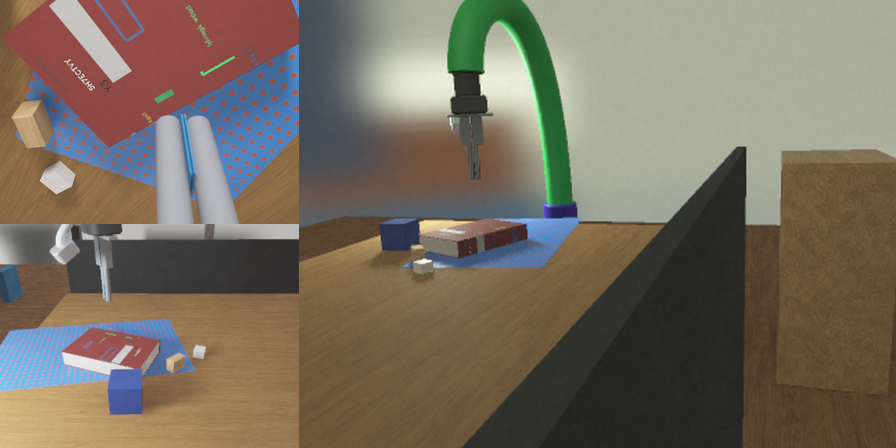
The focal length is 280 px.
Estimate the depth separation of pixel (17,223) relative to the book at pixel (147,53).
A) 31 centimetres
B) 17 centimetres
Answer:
B) 17 centimetres
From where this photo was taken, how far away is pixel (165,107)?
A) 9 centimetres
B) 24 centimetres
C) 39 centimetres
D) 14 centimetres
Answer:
B) 24 centimetres
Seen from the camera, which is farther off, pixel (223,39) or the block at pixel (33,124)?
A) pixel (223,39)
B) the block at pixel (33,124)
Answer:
B) the block at pixel (33,124)
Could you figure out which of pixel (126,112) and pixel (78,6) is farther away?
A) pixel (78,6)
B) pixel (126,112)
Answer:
B) pixel (126,112)
